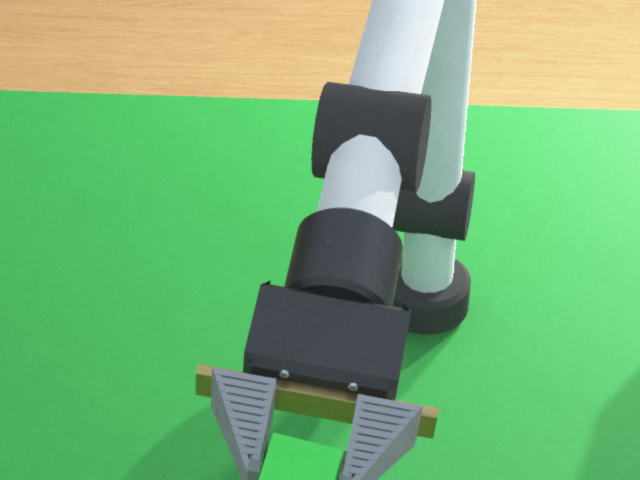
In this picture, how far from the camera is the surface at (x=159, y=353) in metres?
1.47 m

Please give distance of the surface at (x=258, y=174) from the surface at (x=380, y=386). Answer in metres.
0.73 m

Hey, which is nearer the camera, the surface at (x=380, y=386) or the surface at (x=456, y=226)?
the surface at (x=380, y=386)

